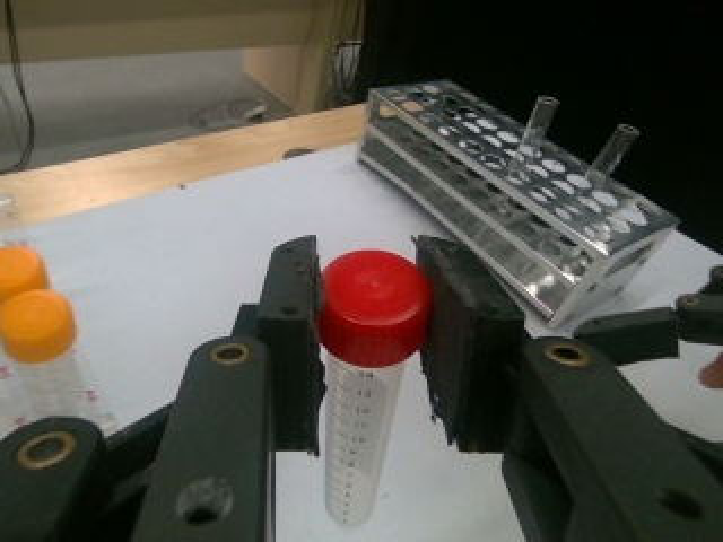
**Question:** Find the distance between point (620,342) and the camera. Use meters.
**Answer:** 0.225

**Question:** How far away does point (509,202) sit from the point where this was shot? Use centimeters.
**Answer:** 37.8

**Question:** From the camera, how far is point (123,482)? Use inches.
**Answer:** 2.5

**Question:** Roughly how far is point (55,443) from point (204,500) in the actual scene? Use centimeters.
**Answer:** 2.4

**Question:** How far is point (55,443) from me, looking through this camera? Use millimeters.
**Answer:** 57

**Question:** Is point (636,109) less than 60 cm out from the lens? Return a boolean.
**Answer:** False

